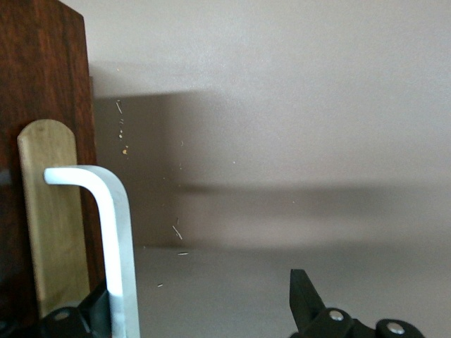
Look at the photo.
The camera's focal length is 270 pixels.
- The smooth white handle at (103, 184): nearer than 200 mm to the end effector's fingertips? Answer yes or no.
= Yes.
